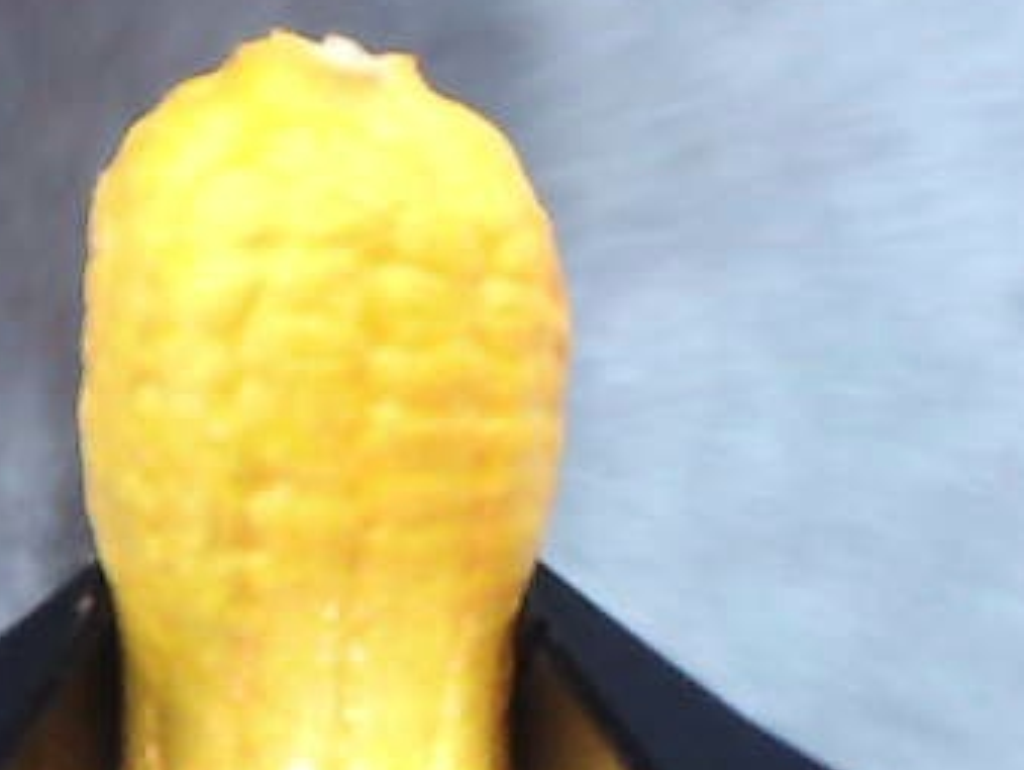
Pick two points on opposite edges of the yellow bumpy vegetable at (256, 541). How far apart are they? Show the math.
Physical size ~ 3.9 cm
Opposite edges: (98, 541), (537, 541)
Apparent size = 537 - 98 = 439 px
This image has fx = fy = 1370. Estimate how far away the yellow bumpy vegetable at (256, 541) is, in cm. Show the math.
Depth = focal length * physical size / apparent size = 1370 * 3.9 / 439 = 12.2 cm
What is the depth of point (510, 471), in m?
0.118
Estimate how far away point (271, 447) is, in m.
0.112
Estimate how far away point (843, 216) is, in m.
0.186
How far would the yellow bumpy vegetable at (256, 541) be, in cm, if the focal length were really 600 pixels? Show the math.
Depth = focal length * physical size / apparent size = 600 * 3.9 / 439 = 5.3 cm
